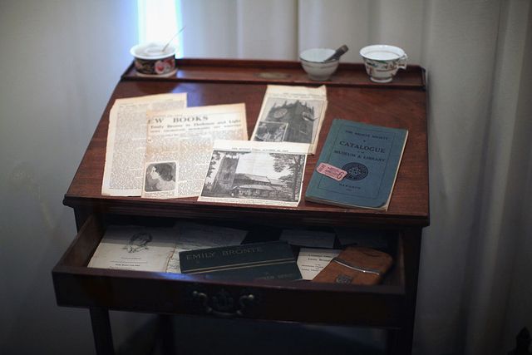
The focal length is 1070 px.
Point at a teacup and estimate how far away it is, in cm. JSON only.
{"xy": [383, 61], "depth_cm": 192.6}
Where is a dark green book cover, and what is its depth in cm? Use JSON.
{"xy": [243, 262], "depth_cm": 175.3}
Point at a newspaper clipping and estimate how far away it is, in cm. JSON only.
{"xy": [255, 173], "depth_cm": 178.8}
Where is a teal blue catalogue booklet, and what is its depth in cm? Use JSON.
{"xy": [357, 165], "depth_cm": 178.4}
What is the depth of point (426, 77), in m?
1.995
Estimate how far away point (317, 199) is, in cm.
172.9
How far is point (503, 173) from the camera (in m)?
1.973
